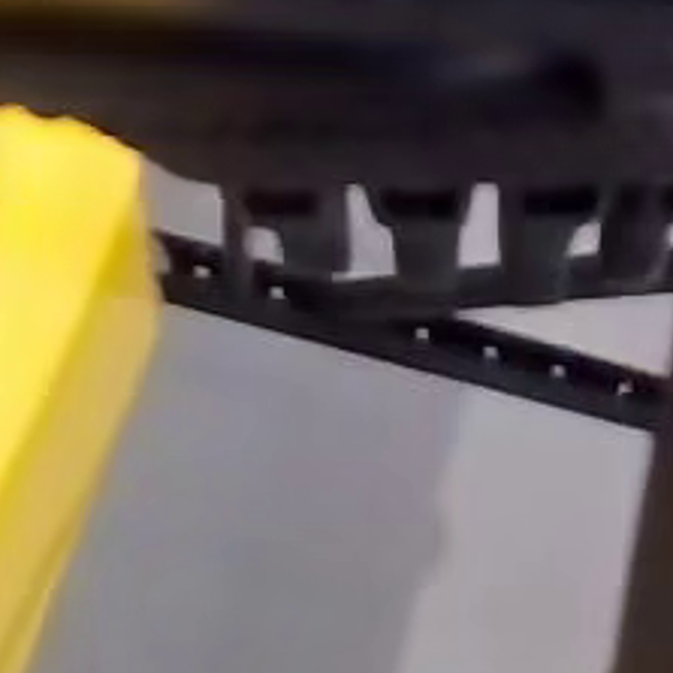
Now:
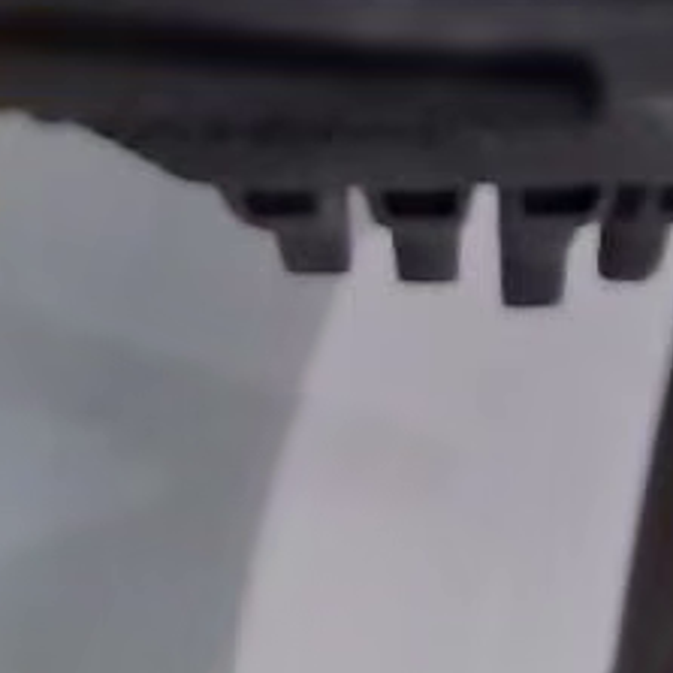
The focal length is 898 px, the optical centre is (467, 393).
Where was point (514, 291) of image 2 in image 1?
on the gripper
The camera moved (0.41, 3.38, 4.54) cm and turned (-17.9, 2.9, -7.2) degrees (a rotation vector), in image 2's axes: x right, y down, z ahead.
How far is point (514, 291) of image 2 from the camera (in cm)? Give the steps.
Match in image 1: it moves with the camera, so can't triangulate
Depth by eye ≈ 12.9 cm
